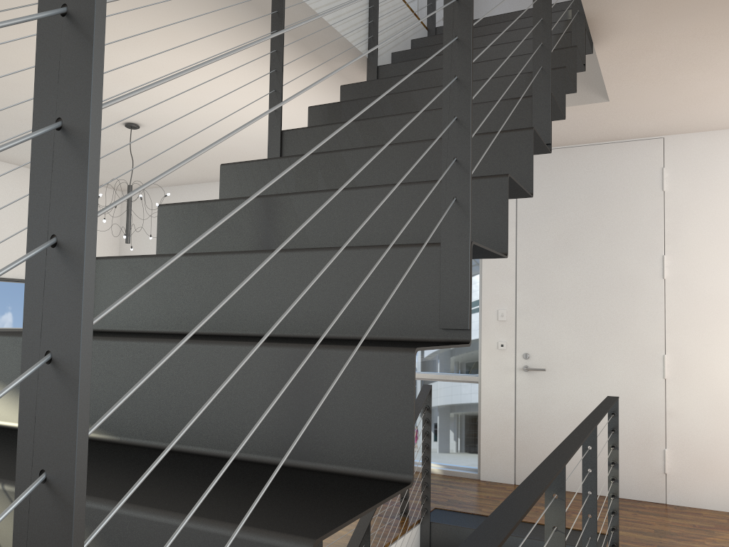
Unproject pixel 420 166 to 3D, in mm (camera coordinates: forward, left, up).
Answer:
(1599, -142, 313)

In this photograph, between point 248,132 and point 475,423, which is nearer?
point 248,132

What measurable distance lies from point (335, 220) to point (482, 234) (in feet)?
1.11

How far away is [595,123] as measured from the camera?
363 centimetres

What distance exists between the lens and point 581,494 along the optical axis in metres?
3.89

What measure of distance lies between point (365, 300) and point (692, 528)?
3017mm

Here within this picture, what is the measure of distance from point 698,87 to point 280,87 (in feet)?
7.07

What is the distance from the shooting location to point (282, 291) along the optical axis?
3.85 feet

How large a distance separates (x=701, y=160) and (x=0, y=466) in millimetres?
3941

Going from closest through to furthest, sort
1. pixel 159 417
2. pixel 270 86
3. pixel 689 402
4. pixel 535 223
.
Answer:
pixel 159 417, pixel 270 86, pixel 689 402, pixel 535 223

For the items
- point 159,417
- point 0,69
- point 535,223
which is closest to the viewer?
point 159,417

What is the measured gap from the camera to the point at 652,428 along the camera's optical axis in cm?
376

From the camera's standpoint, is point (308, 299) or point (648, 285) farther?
point (648, 285)

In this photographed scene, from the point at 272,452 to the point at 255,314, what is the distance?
1.24 feet

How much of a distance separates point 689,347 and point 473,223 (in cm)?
300

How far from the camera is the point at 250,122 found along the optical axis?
0.53 meters

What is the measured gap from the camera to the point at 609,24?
2440 millimetres

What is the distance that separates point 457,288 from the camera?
1.02m

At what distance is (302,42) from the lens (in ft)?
8.68

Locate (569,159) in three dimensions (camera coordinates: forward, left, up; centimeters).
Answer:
(406, -132, 84)

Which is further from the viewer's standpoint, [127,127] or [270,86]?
[127,127]

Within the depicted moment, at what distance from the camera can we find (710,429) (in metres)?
3.63

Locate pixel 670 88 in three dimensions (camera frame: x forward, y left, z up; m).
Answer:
(3.08, -1.49, 0.98)
